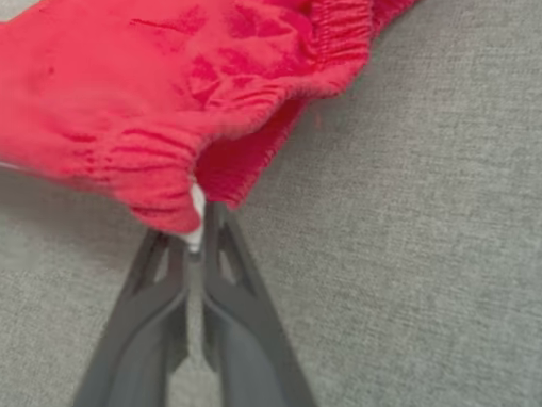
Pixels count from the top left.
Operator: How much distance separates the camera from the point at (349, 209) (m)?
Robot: 0.16 metres
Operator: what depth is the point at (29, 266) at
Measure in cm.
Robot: 21 centimetres
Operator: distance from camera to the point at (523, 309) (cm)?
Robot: 14 centimetres
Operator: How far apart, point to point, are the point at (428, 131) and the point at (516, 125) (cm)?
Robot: 2 centimetres
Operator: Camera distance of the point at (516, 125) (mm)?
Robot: 157 millimetres
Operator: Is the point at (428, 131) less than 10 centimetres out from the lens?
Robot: no
